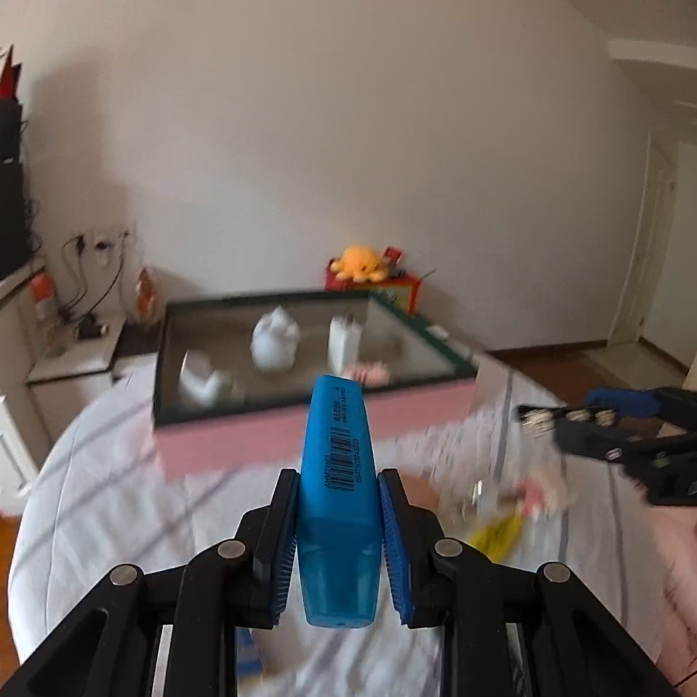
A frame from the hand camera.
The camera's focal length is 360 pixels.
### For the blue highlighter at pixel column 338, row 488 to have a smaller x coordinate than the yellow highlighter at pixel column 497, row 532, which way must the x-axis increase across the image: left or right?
right

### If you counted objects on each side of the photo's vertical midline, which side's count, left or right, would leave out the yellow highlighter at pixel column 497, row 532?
left

